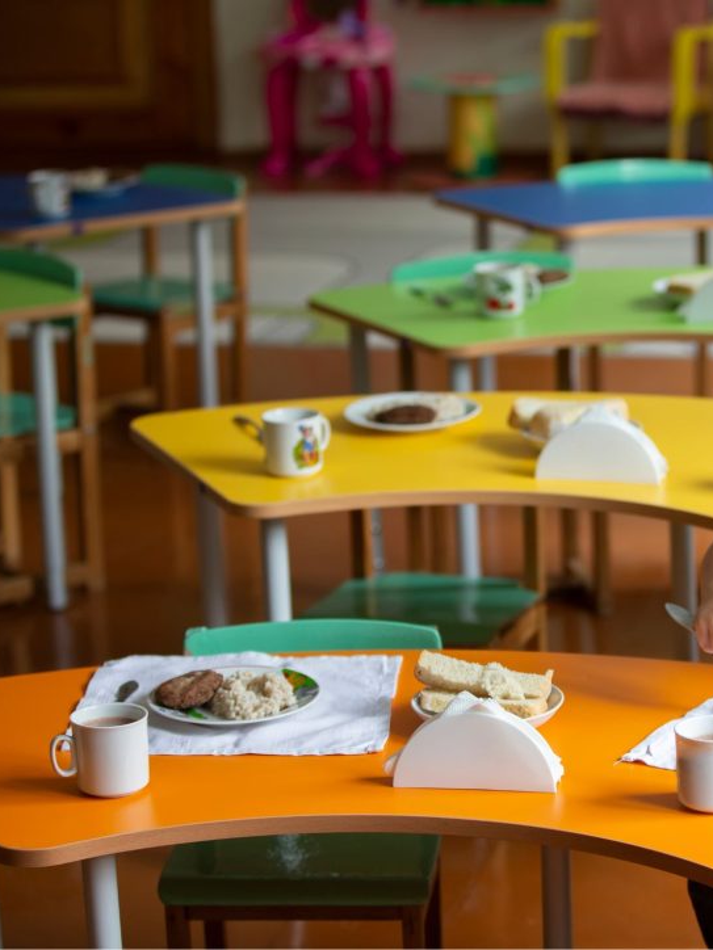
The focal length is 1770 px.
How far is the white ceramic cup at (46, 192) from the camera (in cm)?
450.8
